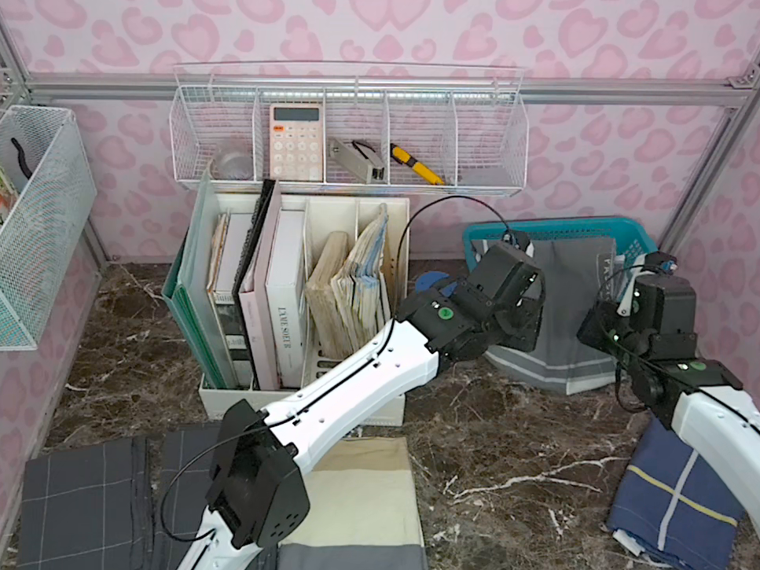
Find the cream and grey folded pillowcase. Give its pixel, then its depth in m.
(358, 564), 0.830 m
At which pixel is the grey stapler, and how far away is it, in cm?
(356, 154), 100.9 cm
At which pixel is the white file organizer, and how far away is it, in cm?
(304, 279), 93.3 cm
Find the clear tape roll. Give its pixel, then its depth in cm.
(237, 167), 100.0 cm
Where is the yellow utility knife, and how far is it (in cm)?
(421, 169), 99.6 cm
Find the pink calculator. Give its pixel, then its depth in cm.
(297, 151), 96.6 cm
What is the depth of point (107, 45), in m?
0.93
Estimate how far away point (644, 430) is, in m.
0.97
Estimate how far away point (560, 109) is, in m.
1.03
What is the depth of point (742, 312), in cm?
104.8
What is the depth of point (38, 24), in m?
0.90
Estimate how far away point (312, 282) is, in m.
0.93
